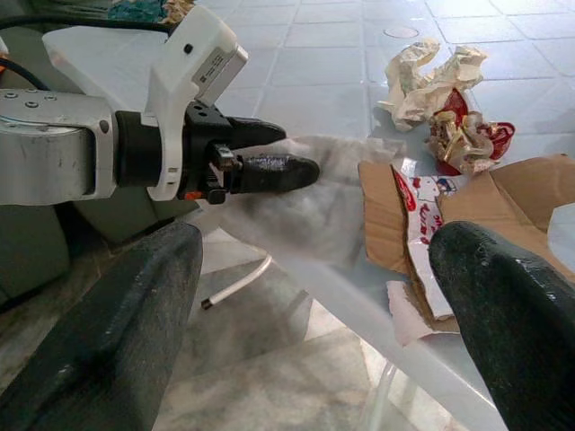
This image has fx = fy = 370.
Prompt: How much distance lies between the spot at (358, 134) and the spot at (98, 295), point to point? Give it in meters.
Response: 0.286 m.

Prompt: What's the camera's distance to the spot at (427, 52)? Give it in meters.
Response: 0.346 m.

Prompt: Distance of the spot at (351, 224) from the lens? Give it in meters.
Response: 0.242 m.

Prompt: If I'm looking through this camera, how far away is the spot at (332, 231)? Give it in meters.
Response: 0.238 m.

